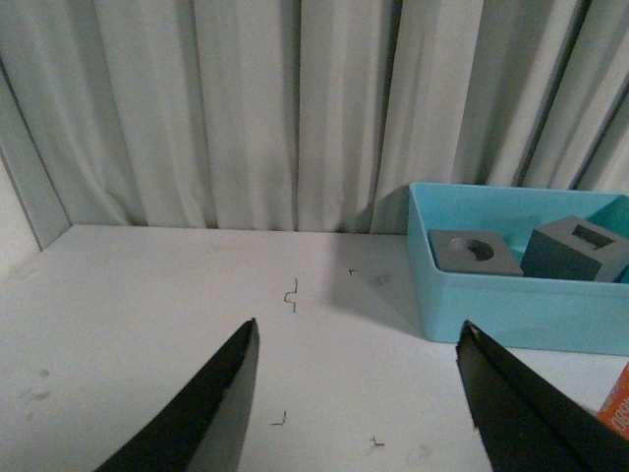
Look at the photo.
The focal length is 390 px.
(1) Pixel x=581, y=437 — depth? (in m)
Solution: 0.064 metres.
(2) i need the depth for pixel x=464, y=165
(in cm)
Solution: 59.4 centimetres.
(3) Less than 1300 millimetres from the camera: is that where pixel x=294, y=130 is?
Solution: Yep.
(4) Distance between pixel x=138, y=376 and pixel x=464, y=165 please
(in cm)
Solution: 52.0 centimetres.
